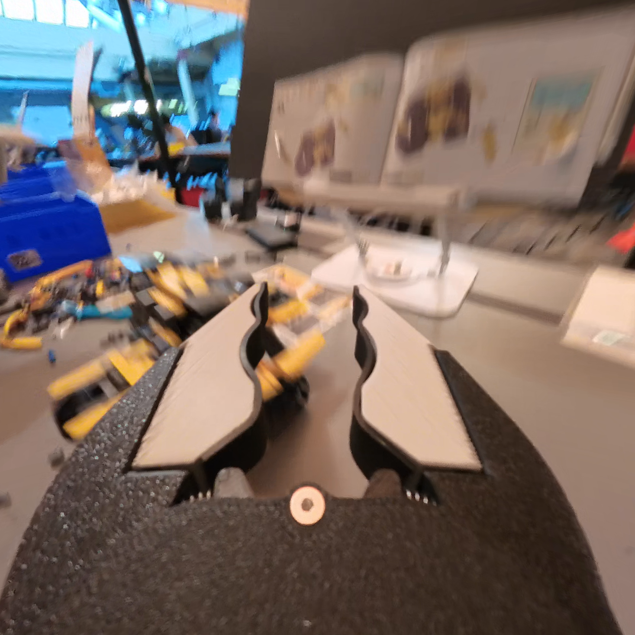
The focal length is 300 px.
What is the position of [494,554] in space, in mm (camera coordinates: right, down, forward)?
(27, 37, 47)

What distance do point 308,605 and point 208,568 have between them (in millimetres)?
15

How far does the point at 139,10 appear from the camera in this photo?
476.4 centimetres

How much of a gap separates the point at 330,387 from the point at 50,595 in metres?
0.25

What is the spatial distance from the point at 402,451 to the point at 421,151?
1.060ft

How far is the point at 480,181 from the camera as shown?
285 mm

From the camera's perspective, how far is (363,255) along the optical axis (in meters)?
0.52

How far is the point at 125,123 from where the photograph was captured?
4.27 metres

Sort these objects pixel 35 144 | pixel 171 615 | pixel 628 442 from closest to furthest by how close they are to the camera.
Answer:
pixel 171 615, pixel 628 442, pixel 35 144

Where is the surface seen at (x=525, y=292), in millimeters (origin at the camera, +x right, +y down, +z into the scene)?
(291, -35, 422)

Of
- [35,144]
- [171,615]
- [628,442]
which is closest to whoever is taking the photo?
[171,615]

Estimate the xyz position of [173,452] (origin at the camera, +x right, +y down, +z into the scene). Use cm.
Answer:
(-3.1, 2.9, 6.4)

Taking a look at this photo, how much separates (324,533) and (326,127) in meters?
0.42

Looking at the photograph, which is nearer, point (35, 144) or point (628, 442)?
point (628, 442)

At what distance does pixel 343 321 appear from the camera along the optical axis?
1.263 ft

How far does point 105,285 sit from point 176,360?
0.52m

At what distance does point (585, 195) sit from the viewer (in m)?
0.25

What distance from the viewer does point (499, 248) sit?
2475mm

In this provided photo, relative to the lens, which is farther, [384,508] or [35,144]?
[35,144]

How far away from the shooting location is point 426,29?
29.6 cm

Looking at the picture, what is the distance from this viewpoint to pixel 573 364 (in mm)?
302
